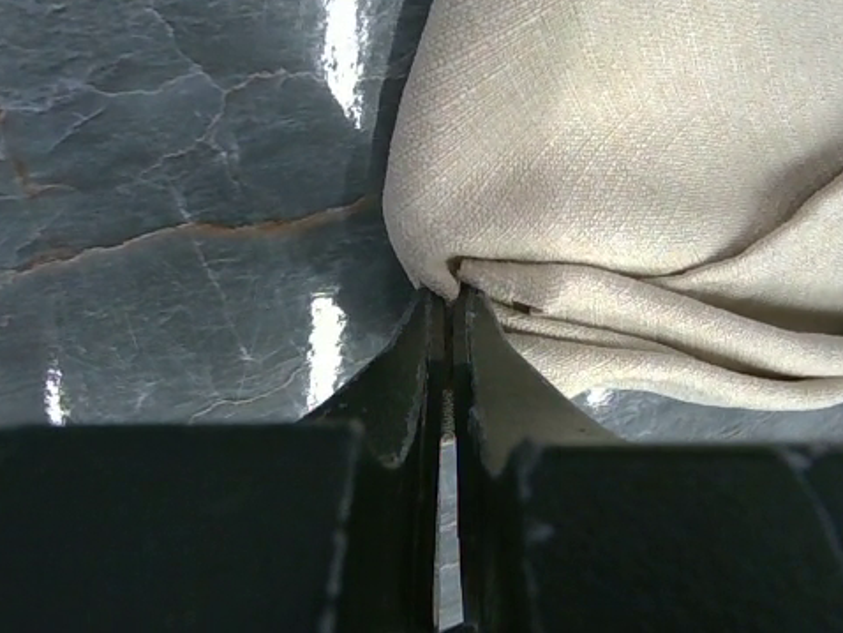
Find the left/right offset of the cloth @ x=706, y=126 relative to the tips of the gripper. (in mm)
Roughly 56 mm to the right.
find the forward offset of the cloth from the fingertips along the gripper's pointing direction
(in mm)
That'd be 32 mm.
